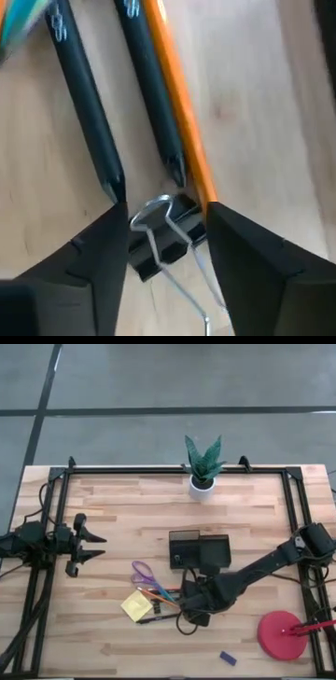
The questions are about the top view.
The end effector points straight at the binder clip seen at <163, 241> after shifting 3 mm left and 14 mm down.
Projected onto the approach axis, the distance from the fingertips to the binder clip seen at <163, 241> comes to 6 mm.
